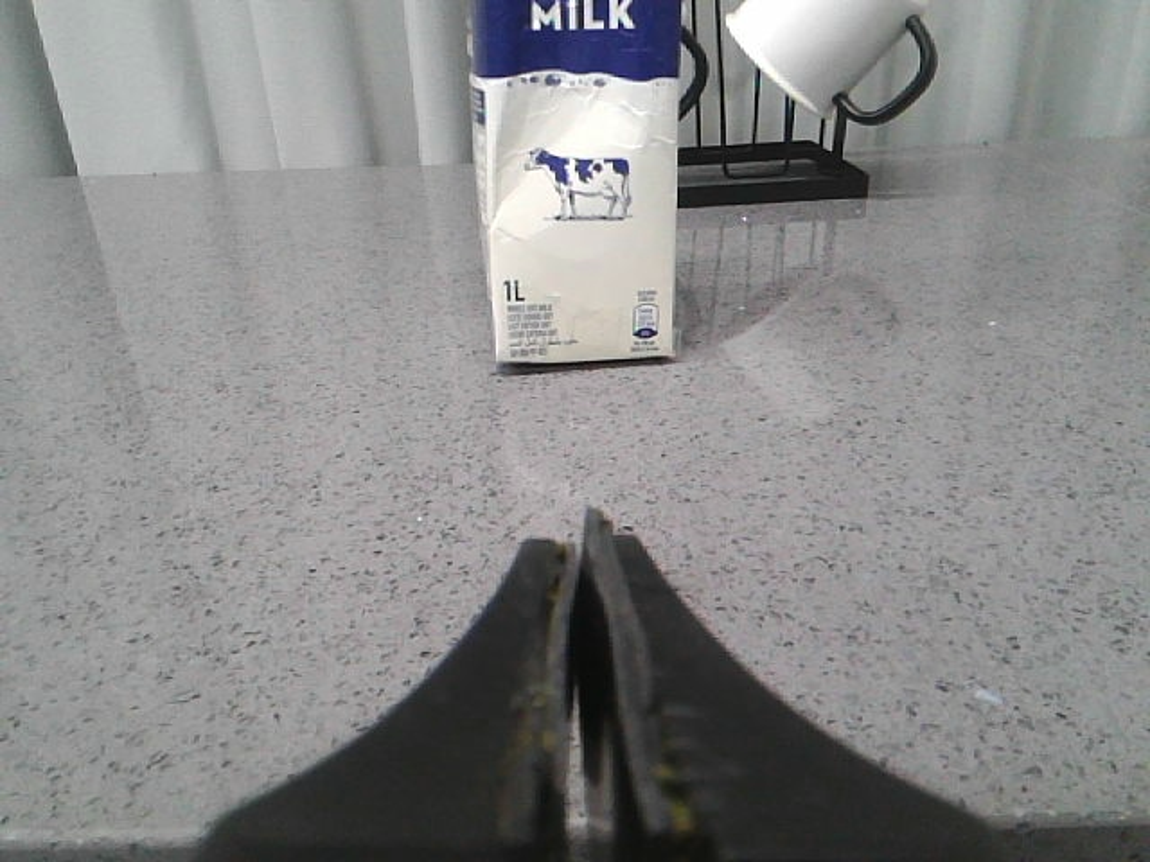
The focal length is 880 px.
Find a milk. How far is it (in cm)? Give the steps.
Position in the image: (572, 76)
Edges: (478, 181), (676, 181)
Size in pixels = 676 - 478 = 198 px
Physical size ≈ 7.3 cm
Distance from the camera = focal length × physical size / size in pixels = 880 × 7.3 / 198 = 32.4 cm
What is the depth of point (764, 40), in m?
0.526
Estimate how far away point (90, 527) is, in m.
0.272
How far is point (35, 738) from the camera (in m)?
0.197
